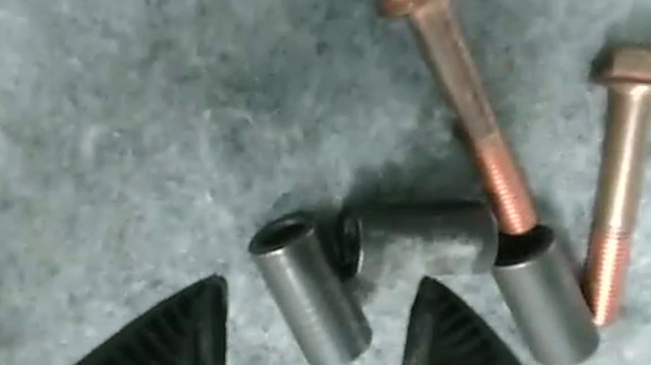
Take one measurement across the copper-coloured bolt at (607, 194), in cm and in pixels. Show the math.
Real size ~ 6.3 cm
Edges: (584, 285), (646, 49)
Size in the image = sqrt((646 - 584)**2 + (285 - 49)**2) = 244 px
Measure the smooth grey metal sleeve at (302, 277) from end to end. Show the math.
Real size ~ 3.8 cm
Edges: (274, 220), (346, 362)
Size in the image = sqrt((346 - 274)**2 + (362 - 220)**2) = 159 px
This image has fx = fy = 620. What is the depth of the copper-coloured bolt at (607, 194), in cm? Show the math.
Depth = focal length * real size / size in the image = 620 * 6.3 / 244 = 16.0 cm
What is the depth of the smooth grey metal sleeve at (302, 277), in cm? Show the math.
Depth = focal length * real size / size in the image = 620 * 3.8 / 159 = 14.8 cm
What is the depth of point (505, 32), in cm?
15.2
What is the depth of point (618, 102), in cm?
15.4
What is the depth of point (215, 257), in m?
0.152
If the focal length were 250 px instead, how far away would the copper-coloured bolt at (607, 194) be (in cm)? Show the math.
Depth = focal length * real size / size in the image = 250 * 6.3 / 244 = 6.5 cm
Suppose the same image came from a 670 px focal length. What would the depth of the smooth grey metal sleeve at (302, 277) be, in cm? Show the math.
Depth = focal length * real size / size in the image = 670 * 3.8 / 159 = 16.0 cm
